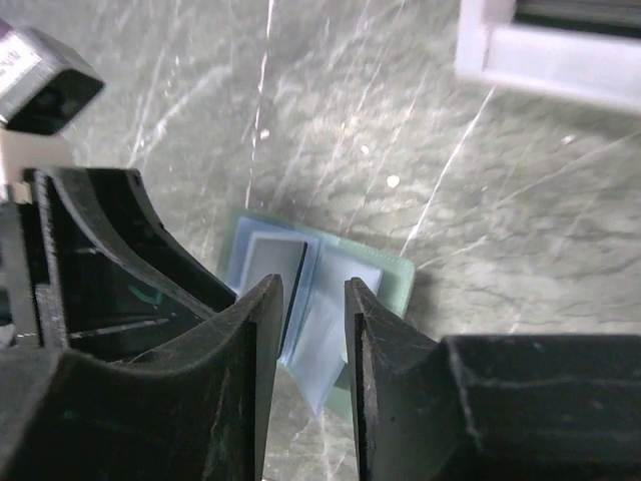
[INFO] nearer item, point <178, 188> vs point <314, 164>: Point <314, 164>.
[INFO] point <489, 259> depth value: 0.223 m.
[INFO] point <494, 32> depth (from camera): 0.183 m.
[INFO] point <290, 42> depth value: 0.295 m.
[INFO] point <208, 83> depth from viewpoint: 0.333 m.
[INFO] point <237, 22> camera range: 0.321 m.
